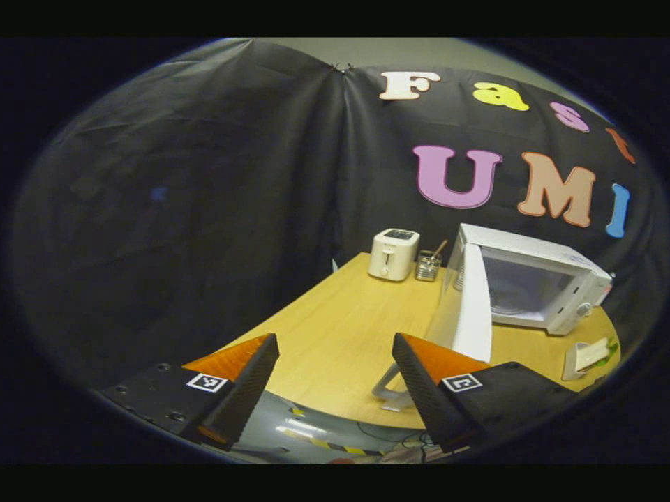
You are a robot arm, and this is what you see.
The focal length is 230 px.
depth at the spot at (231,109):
44 cm
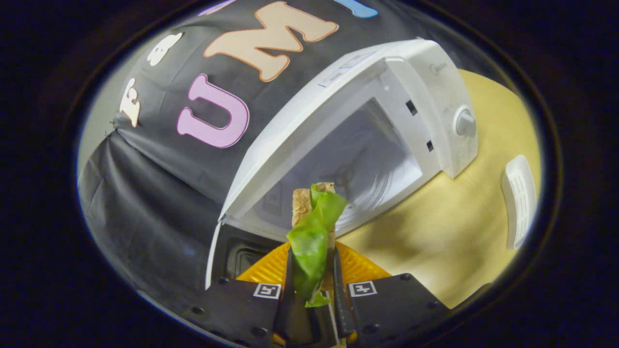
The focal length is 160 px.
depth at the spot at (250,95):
39 cm
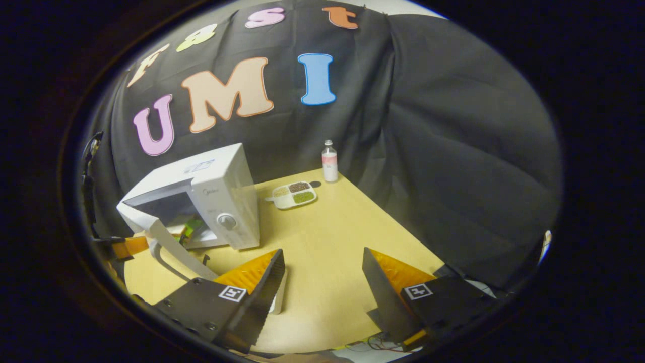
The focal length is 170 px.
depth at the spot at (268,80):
48 cm
